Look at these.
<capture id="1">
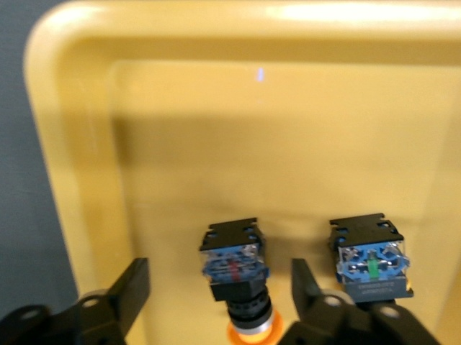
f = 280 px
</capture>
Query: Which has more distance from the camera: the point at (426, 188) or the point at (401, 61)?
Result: The point at (426, 188).
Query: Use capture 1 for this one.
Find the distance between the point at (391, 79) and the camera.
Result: ~14.1 centimeters.
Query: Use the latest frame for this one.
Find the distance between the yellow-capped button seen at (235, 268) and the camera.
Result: ~15.6 centimeters.
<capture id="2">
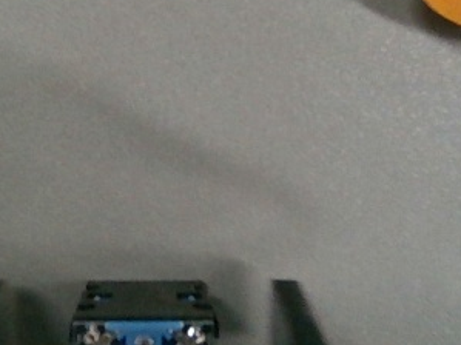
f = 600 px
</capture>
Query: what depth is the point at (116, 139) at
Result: ~15.9 centimeters.
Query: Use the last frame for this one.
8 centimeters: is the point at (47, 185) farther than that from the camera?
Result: Yes.
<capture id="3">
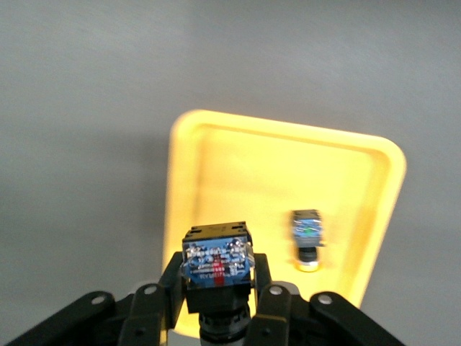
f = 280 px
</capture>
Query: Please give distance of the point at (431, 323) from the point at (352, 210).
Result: ~21.2 centimeters.
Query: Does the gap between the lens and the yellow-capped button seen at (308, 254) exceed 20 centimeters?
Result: Yes.
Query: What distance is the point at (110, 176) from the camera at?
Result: ~38.4 centimeters.
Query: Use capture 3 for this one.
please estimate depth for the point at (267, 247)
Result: ~38.6 centimeters.
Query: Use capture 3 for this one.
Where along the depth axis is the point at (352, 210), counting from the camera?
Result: ~35.6 centimeters.
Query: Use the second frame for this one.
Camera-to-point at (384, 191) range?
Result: ~17.2 centimeters.
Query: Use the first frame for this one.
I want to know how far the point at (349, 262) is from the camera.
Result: ~15.1 centimeters.
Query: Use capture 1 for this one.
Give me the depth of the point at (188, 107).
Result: ~15.6 centimeters.
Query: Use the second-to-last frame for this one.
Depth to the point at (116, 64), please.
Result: ~15.6 centimeters.
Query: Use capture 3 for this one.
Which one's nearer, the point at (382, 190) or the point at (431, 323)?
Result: The point at (382, 190).
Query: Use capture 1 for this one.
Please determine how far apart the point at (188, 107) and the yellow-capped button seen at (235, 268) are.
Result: ~9.4 centimeters.
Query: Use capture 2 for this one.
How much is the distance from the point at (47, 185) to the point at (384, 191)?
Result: ~9.2 centimeters.
